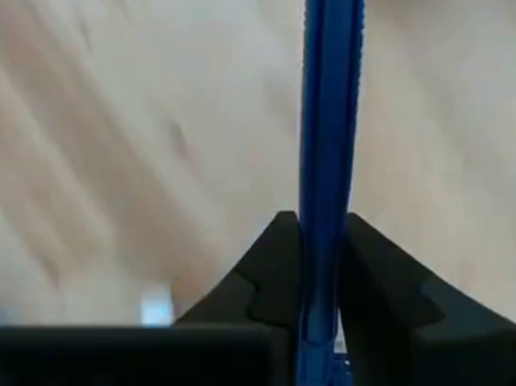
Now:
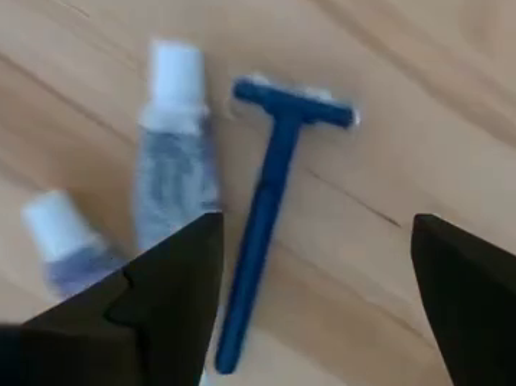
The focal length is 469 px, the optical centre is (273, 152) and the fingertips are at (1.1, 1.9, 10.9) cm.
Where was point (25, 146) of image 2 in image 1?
[149, 251]
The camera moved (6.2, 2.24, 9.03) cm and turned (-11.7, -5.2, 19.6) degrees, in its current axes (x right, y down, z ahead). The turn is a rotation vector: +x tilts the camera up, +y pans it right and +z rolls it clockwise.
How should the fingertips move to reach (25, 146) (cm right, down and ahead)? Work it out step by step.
Same point in image 1: (149, 251)
Lens distortion: small
Without the rotation = (149, 251) rotated by (11.7, 5.2, -19.6) degrees = (218, 182)
Shift in x = 218 - 25 = 193 px
Pixels from centre = 218 - 273 = -55 px
Depth = (focal length * move right - pixels from centre * move ahead) / shift = (469 * 6.2 - (-55) * 9.03) / 193 = (2907.8 - (-496.65)) / 193 = 3404.45 / 193 = 17.6 cm
Right of the camera = (x - centre x) * depth / focal length = (25 - 273) * 17.6 / 469 = -9.3 cm
Down from the camera = (y - centre y) * depth / focal length = (146 - 152) * 17.6 / 469 = -0.2 cm
From the fingertips = (right, down, depth) - fingertips = (-9.3, -0.2, 17.6) - (1.1, 1.9, 10.9) = (-10.4, -2.1, 6.7) cm
Between the fingers? no
